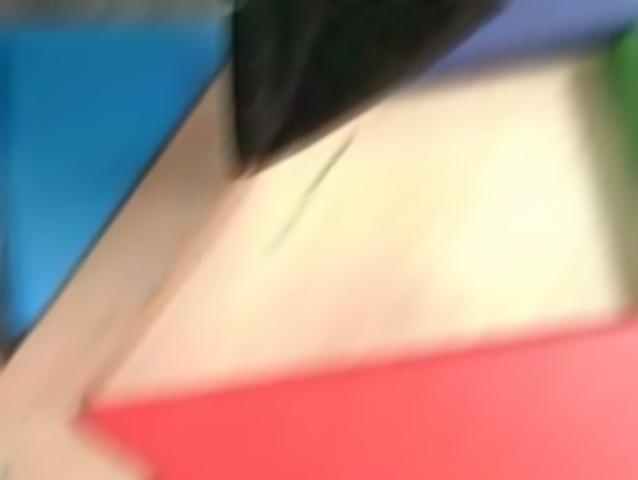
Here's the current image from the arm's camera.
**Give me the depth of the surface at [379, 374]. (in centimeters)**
Roughly 12.4cm.

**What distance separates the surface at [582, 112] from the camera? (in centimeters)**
Estimated at 13.9cm.

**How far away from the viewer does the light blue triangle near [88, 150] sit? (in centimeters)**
Depth: 12.9cm.

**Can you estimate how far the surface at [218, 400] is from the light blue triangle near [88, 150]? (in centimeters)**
Best guess: 3.5cm.

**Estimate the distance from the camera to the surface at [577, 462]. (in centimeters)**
Approximately 12.3cm.

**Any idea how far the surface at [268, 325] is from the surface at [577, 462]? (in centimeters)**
My estimate is 3.8cm.

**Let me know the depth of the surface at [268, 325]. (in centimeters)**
Its depth is about 13.1cm.

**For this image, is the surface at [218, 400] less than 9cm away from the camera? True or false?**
False.

